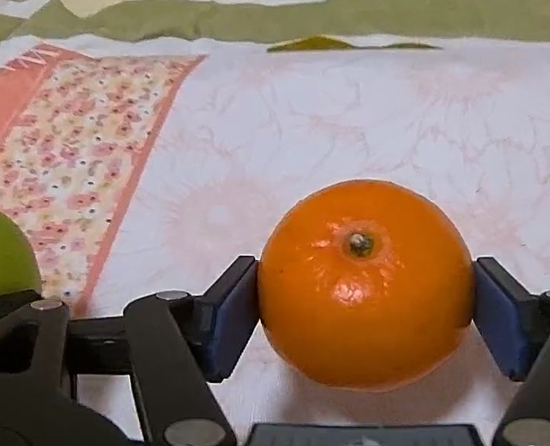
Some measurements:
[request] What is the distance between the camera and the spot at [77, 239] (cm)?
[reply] 25.8 cm
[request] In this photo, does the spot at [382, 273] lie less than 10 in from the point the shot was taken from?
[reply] yes
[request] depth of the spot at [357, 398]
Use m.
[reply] 0.186 m
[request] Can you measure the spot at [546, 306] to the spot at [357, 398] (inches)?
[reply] 4.0 in
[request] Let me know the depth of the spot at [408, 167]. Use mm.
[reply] 235 mm
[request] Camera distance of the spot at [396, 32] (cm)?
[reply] 56.0 cm
